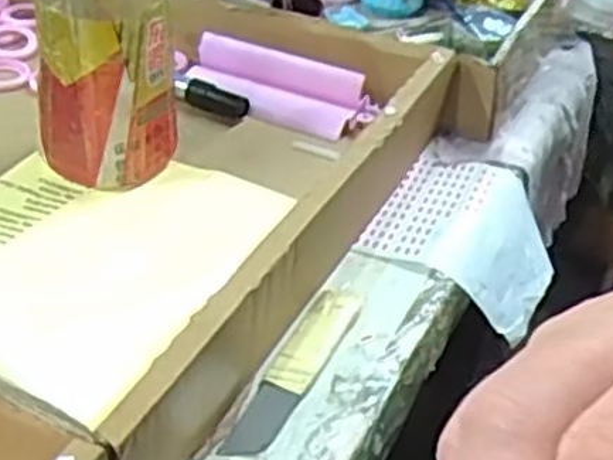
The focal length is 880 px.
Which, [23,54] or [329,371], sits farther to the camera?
[23,54]

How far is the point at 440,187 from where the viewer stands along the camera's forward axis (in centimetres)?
50.8

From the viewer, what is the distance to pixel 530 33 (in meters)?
0.596

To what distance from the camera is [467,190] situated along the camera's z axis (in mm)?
505

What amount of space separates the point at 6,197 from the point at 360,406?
0.692 feet

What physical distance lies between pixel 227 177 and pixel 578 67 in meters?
0.308

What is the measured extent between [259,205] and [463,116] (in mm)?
147

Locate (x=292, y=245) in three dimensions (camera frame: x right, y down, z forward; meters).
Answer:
(-0.006, 0.006, 0.365)

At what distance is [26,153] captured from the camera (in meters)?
0.484

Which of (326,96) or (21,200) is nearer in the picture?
(21,200)

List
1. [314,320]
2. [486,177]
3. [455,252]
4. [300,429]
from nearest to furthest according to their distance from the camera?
[300,429]
[314,320]
[455,252]
[486,177]

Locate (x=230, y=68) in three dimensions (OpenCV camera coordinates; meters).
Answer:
(-0.048, -0.102, 0.555)

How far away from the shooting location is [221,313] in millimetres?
325

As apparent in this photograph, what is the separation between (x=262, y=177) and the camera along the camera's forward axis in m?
0.486

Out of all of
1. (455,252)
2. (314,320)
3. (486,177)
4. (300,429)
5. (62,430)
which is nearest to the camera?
(62,430)

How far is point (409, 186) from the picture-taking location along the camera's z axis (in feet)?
1.667

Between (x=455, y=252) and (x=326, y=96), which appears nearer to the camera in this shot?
(x=455, y=252)

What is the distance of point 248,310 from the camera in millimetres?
338

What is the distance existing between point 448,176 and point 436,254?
0.248 ft

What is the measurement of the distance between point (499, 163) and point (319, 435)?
23.9cm

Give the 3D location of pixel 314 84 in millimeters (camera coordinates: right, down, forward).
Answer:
(5, -89, 547)

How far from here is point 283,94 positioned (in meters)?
0.547

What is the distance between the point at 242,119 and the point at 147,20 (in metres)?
0.127
